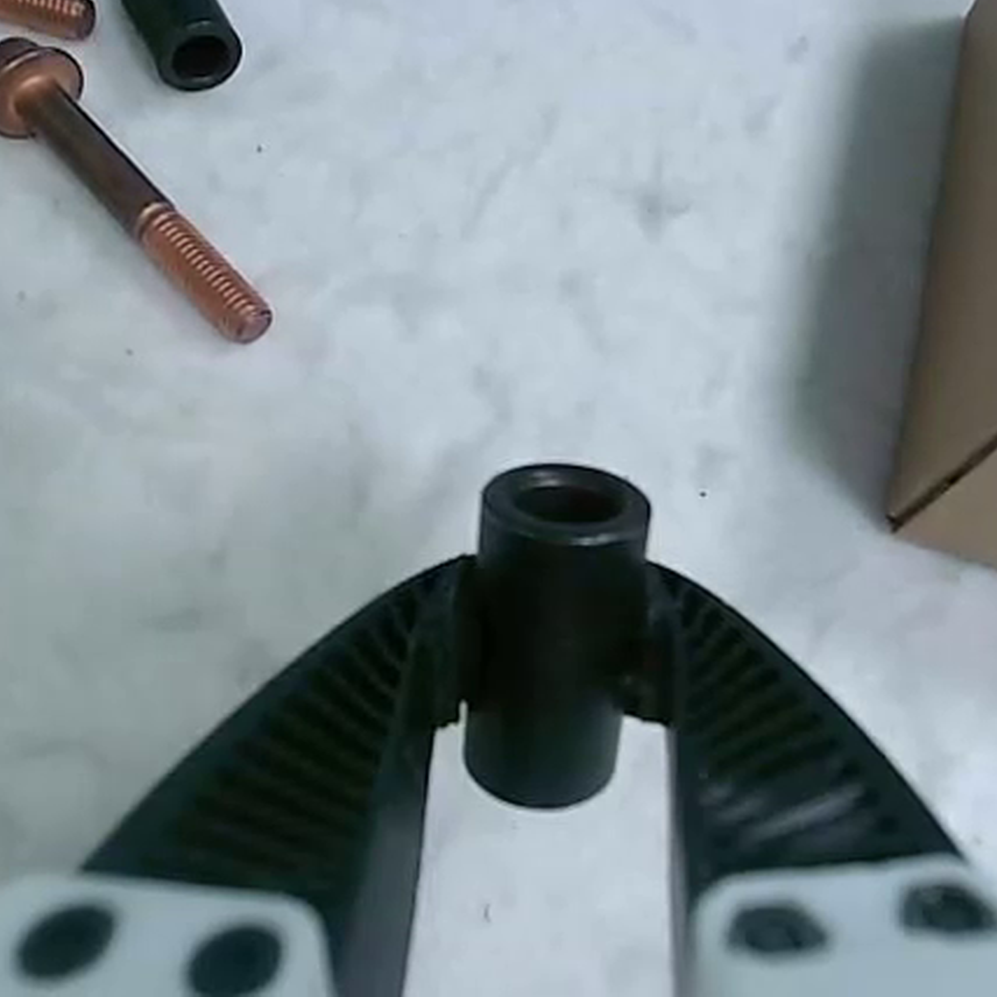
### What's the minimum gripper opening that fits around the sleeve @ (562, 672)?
2.4 cm

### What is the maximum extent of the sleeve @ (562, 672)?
4.1 cm

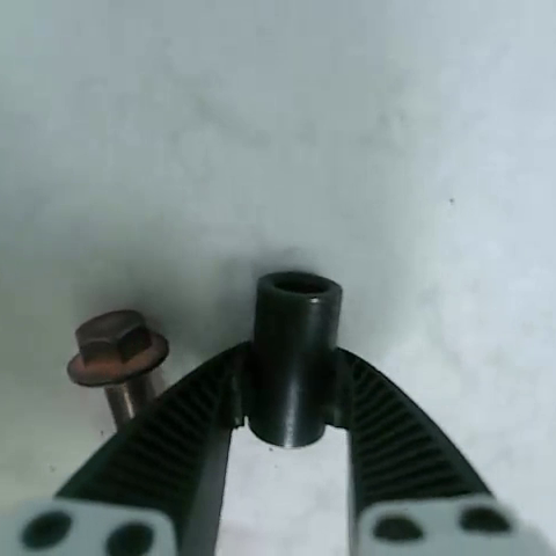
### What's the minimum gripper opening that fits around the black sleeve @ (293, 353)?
1.7 cm

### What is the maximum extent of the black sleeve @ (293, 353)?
4.0 cm

